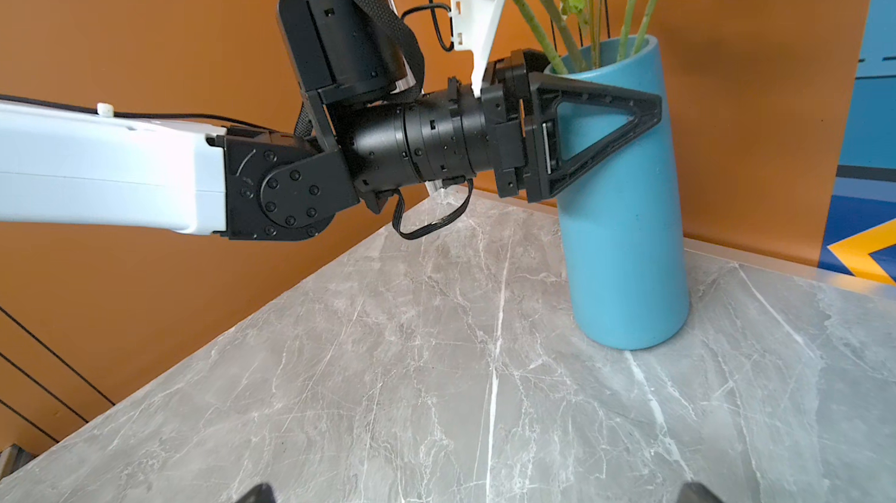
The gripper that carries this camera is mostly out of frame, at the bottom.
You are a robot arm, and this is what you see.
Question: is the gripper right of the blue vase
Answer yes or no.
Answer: No.

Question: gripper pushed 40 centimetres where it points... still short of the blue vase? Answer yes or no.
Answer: No.

